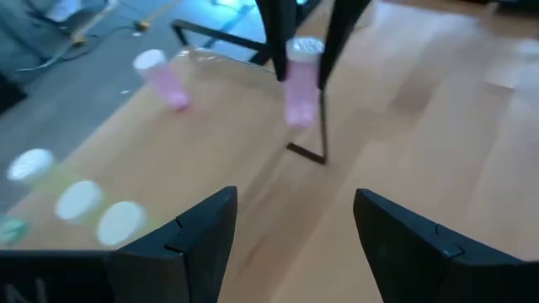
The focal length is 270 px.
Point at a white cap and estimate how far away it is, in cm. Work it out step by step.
Position in the image: (304, 46)
Edges: (286, 50), (323, 50)
Span in pixels = 323 - 286 = 37 px
Actual span: about 2.3 cm
Distance from the camera = focal length * actual span / span in pixels = 270 * 2.3 / 37 = 16.8 cm
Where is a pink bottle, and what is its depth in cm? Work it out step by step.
Position in the image: (150, 64)
Edges: (141, 53), (188, 102)
Span in pixels = sqrt((188 - 141)^2 + (102 - 53)^2) = 68 px
Actual span: about 6.4 cm
Distance from the camera = focal length * actual span / span in pixels = 270 * 6.4 / 68 = 25.4 cm
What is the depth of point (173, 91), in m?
0.27
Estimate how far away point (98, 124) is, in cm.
189.6
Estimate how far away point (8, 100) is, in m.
2.21
